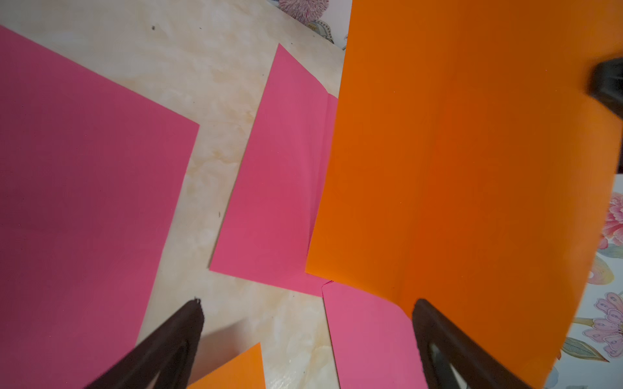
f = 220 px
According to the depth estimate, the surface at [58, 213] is 12.7 centimeters from the camera.
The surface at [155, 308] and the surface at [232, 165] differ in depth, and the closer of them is the surface at [155, 308].
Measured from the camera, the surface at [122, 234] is 14.4 centimeters away.
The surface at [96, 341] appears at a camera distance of 12.4 centimeters.
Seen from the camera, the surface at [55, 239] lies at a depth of 12.3 centimeters.
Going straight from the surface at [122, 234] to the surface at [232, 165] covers 9.7 centimeters.
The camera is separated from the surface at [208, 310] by 16.7 centimeters.
